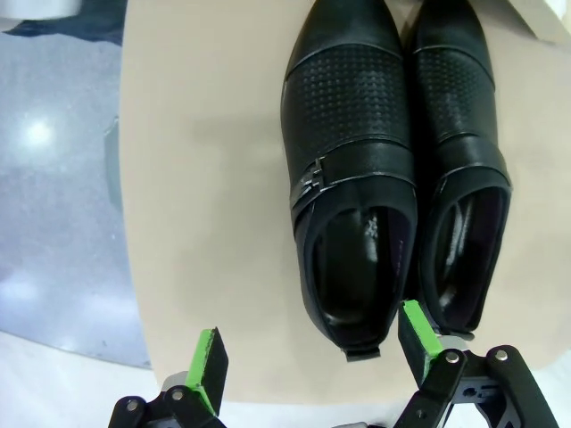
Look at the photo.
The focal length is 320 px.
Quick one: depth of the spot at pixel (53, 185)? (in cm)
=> about 108.7 centimetres
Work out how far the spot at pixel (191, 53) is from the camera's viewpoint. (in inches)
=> about 8.9 inches
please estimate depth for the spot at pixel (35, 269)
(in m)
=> about 1.207 metres
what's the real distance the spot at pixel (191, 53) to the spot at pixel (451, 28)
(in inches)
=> about 8.1 inches
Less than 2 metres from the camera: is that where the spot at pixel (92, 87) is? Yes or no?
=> yes
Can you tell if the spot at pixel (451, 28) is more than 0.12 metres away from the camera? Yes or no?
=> yes
